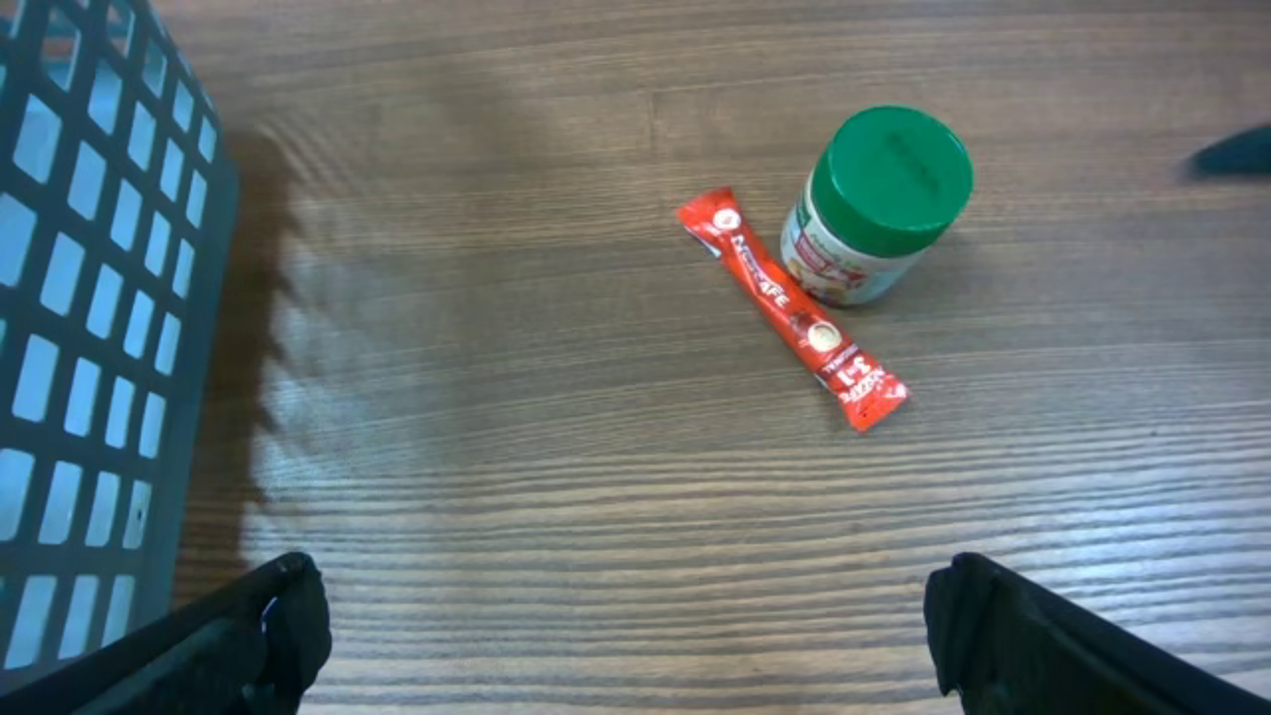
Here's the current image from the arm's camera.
- the green cap - width: 0.061 m
